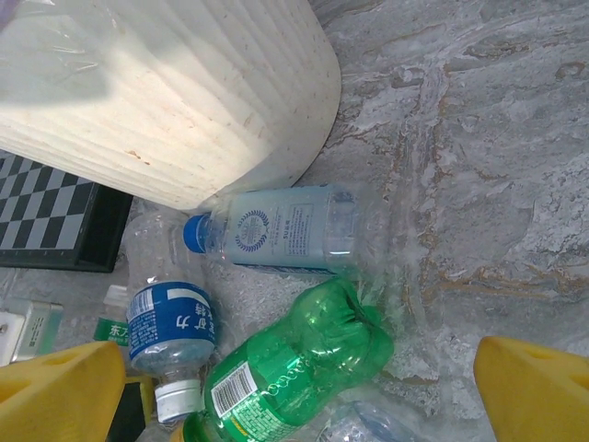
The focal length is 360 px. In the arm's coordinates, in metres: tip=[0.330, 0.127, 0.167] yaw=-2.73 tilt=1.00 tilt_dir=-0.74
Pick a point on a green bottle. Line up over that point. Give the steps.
Green bottle: pixel (294, 368)
Spot straight below the gripper: (436, 372)
Gap right in the image ≈ -0.061 m
Gap up in the image ≈ 0.002 m
Image right, in the arm's axes = (cos(yaw), sin(yaw)) = (cos(-2.73), sin(-2.73)) = (-0.916, -0.400)
Image up, in the arm's axes = (-sin(yaw), cos(yaw)) = (0.400, -0.916)
Move = gap right × image right + gap up × image up = -0.061 × (-0.916, -0.400) + 0.002 × (0.400, -0.916) = (0.057, 0.023) m
New position = tip + move = (0.330, 0.127) + (0.057, 0.023) = (0.387, 0.150) m
Length of the move = √(0.057² + 0.023²) = 0.061 m
Already lined up (within 0.02 m)? 0.061 ≥ 0.02, so no
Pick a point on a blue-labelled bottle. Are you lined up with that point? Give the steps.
Blue-labelled bottle: pixel (169, 331)
Spot straight below the gripper: (436, 372)
Gap right in the image ≈ -0.164 m
Gap up in the image ≈ 0.030 m
Image right, in the arm's axes = (cos(yaw), sin(yaw)) = (cos(-2.73), sin(-2.73)) = (-0.916, -0.400)
Image up, in the arm's axes = (-sin(yaw), cos(yaw)) = (0.400, -0.916)
Move = gap right × image right + gap up × image up = -0.164 × (-0.916, -0.400) + 0.030 × (0.400, -0.916) = (0.162, 0.038) m
New position = tip + move = (0.330, 0.127) + (0.162, 0.038) = (0.492, 0.165) m
Length of the move = √(0.162² + 0.038²) = 0.166 m
Lined up (within 0.02 m)? 0.166 ≥ 0.02, so no
